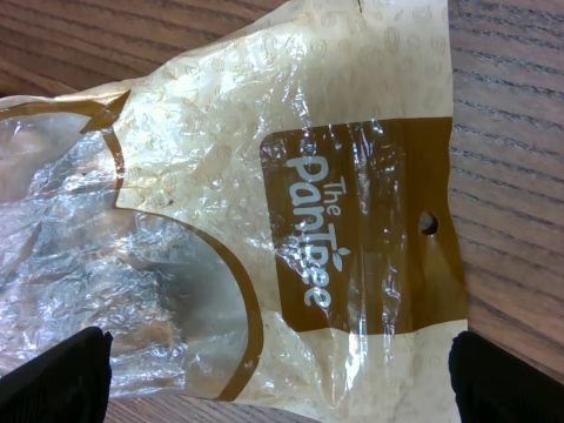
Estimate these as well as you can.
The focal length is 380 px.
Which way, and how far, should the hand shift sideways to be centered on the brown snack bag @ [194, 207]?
3.3cm left
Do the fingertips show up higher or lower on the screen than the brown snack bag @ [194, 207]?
lower
